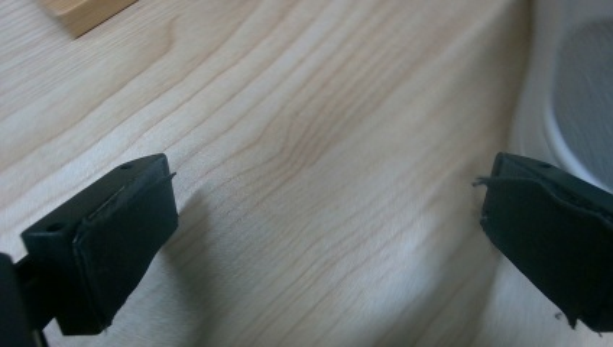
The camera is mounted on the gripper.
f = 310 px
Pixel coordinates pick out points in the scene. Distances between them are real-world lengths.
1. how far is it pixel [143, 61] to pixel [515, 297]
A rough figure will do. Reply in plain English.
From pixel [143, 61] to pixel [515, 297] it is 6 inches.
2. how far is it pixel [127, 204] to pixel [411, 125]
A rough figure will do. Reply in plain English.
From pixel [127, 204] to pixel [411, 125] it is 4 inches.
3. how far is it pixel [242, 226] to pixel [223, 162]
A rough figure will do. Reply in plain English.
From pixel [242, 226] to pixel [223, 162] it is 1 inch.
4. Tell me the distance between the camera and pixel [515, 297]. A rough figure will do. Reply in plain English.
Pixel [515, 297] appears at a camera distance of 4 inches.
5. camera to pixel [127, 204] distance pls
A rough figure will do. Reply in plain English.
The photo places pixel [127, 204] at a depth of 3 inches.
6. Tell me how far into the scene pixel [223, 162] sits, measured from the camera. A rough figure will do. Reply in plain English.
The camera is separated from pixel [223, 162] by 4 inches.
